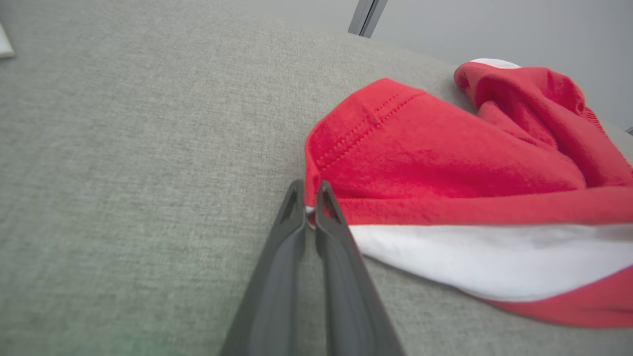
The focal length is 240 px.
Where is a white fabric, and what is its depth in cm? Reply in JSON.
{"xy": [508, 263], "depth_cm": 10.0}
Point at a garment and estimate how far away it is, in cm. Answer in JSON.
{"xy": [484, 197], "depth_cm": 11.0}
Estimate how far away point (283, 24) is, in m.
0.23
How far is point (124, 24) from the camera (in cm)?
16.1
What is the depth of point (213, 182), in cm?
10.2
